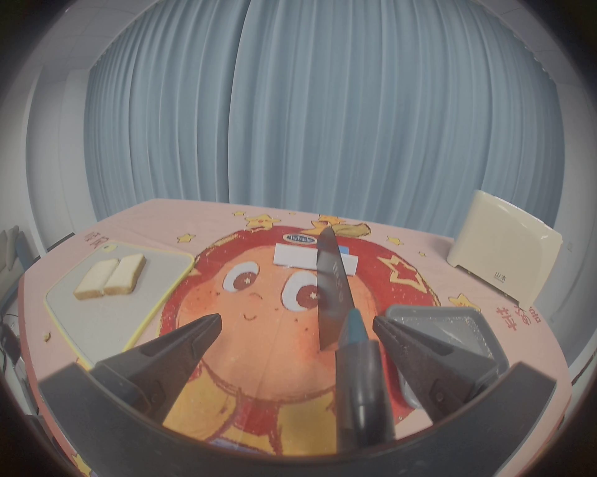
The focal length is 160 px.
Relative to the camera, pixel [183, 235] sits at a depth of 28 cm.
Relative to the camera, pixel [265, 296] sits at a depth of 17 cm.
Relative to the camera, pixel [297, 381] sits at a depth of 10 cm.
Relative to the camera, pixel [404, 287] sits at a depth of 20 cm.
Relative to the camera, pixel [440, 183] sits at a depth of 73 cm.
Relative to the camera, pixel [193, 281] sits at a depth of 18 cm.
